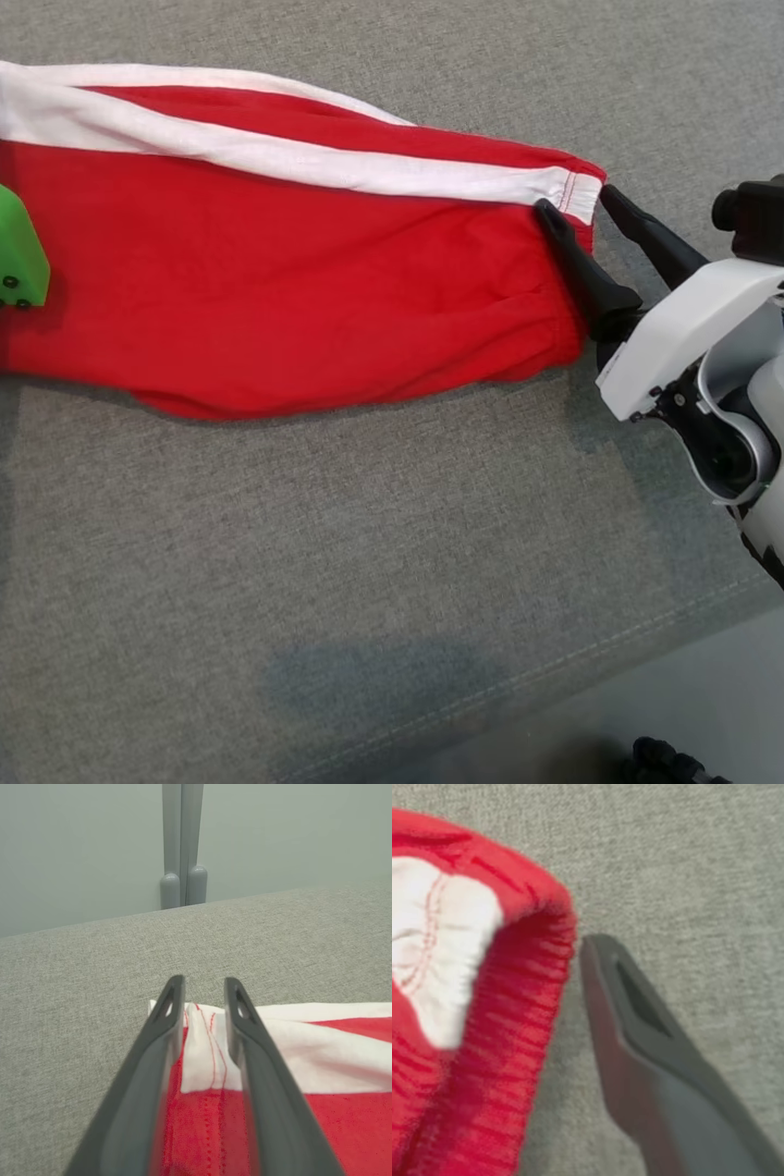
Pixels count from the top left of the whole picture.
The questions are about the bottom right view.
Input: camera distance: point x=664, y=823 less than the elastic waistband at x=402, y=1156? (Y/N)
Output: N
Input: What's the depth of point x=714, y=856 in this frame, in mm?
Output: It's 125mm away.
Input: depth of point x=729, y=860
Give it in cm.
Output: It's 12.5cm away.
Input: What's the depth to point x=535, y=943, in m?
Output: Approximately 0.112m.
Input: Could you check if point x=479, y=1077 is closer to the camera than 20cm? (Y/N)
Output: Y
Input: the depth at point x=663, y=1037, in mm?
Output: Somewhere near 88mm.
